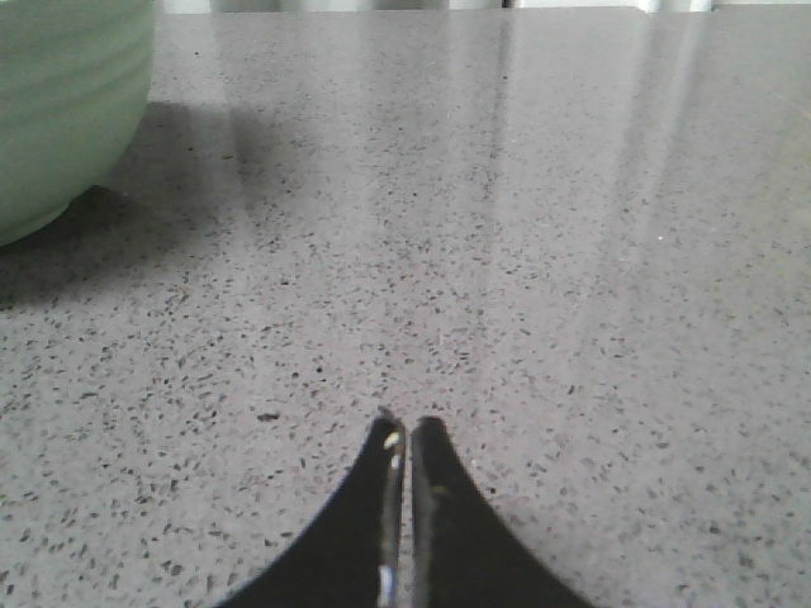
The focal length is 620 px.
how much do we shift the wrist sideways to center the fingers on the green bowl located at (x=74, y=56)
Answer in cm. Use signs: + is right. Answer: -10.6
how far in front of the tool tip is the green bowl located at (x=74, y=56), along the approach
Answer in cm. Answer: 11.5
